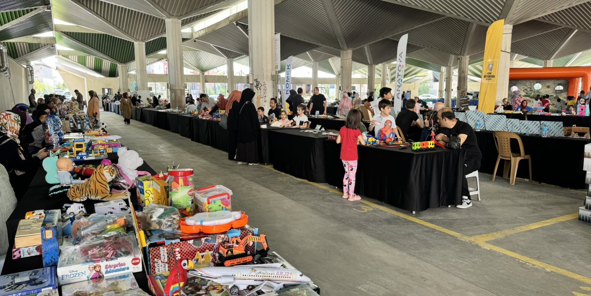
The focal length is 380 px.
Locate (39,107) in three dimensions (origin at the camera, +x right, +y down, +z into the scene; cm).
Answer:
(-524, -82, 782)

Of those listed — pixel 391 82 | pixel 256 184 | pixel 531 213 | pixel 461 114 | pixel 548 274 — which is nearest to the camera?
pixel 548 274

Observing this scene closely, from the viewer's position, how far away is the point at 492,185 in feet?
19.6

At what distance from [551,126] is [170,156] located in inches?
294

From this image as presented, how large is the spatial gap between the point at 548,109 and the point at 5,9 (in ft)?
59.1

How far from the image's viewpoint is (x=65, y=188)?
121 inches

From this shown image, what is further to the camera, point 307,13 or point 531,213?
point 307,13

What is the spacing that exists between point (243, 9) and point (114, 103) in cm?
1182

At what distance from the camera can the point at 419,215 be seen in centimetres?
443

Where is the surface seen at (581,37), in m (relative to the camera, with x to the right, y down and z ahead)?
(16.60, -6.43, 22.27)

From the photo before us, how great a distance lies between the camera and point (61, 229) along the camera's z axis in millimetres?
2182

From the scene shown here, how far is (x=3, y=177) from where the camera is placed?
2711mm

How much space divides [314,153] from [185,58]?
36.8 meters

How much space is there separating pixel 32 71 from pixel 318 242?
26808mm

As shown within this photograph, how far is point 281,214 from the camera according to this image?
14.8ft

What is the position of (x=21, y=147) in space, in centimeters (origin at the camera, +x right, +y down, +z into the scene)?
(-293, 0, 409)

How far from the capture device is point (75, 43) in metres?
28.9

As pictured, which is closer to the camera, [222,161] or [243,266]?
[243,266]

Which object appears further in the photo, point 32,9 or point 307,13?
point 307,13

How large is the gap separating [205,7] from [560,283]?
61.4ft

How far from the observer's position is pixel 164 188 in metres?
2.73

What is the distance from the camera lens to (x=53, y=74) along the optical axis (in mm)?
42000

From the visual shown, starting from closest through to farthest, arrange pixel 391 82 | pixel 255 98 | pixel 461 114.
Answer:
pixel 461 114 < pixel 255 98 < pixel 391 82
